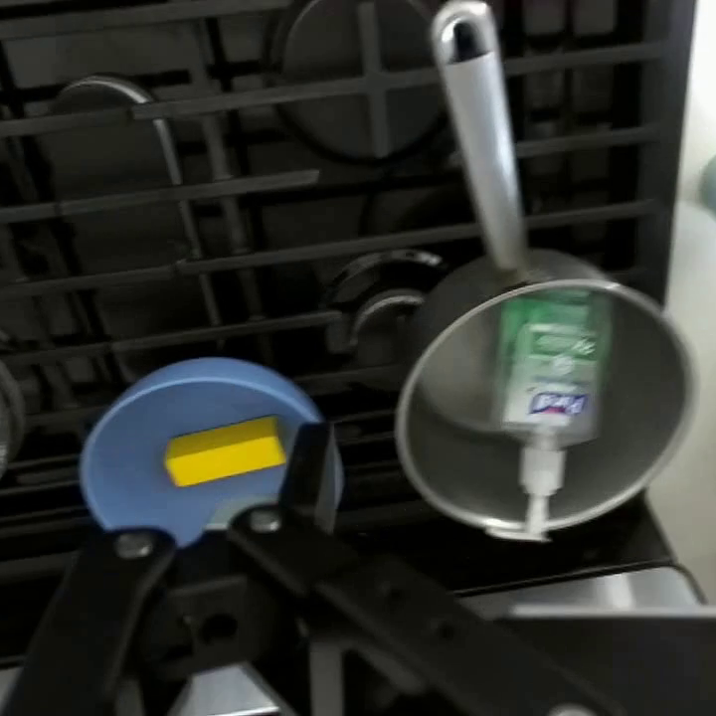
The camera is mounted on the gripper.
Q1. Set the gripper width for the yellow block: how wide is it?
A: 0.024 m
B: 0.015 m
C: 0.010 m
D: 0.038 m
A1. D

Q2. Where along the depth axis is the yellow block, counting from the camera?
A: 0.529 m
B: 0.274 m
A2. A

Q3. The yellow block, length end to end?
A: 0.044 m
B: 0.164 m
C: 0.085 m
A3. C

